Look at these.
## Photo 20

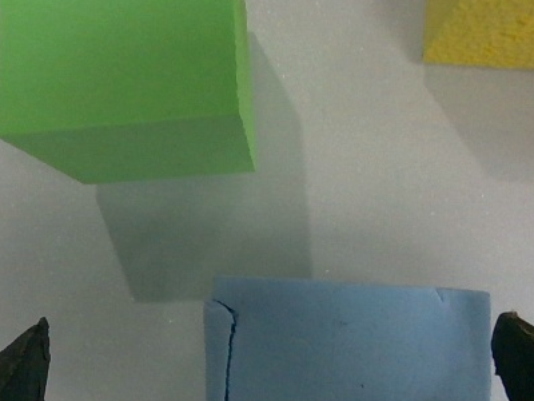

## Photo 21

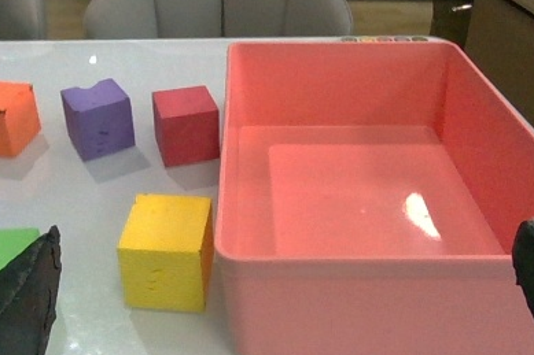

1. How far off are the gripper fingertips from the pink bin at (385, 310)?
About 10.6 inches.
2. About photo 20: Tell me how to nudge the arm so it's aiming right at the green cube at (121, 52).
1.1 inches to the left / 1.5 inches up.
